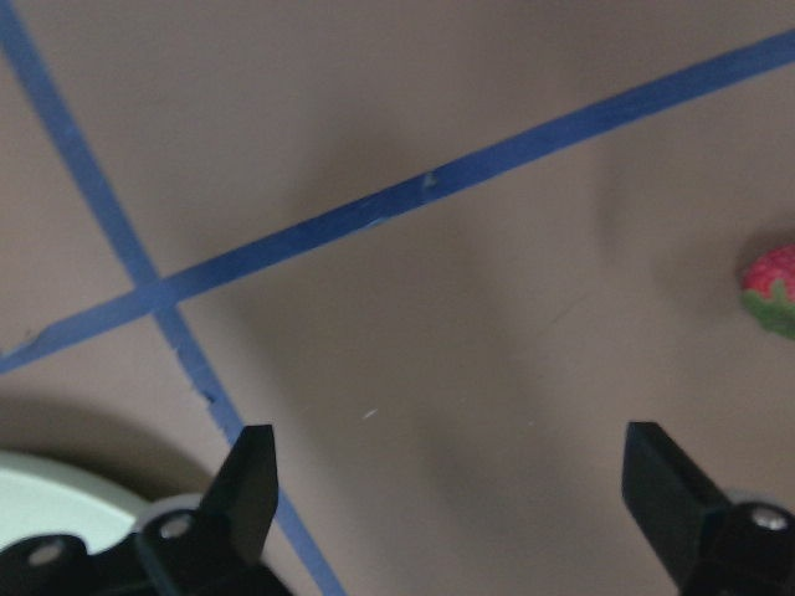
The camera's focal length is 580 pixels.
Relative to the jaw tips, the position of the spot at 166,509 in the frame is lower.
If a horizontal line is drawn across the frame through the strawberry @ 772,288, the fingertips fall below it.
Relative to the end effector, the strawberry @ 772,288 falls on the right.
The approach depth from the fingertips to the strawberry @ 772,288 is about 3.7 cm.
